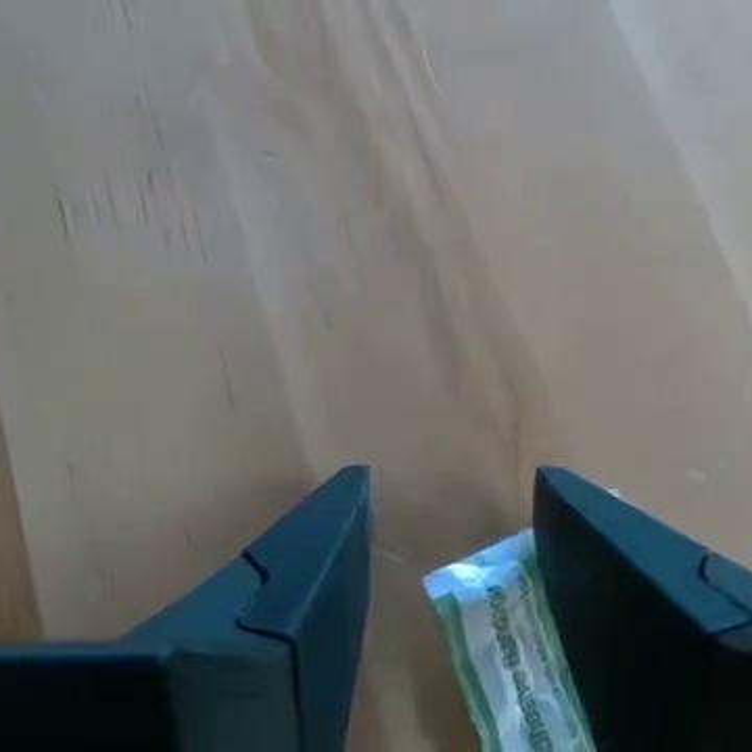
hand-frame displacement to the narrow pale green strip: right: 4 mm, down: 14 mm, back: 18 mm
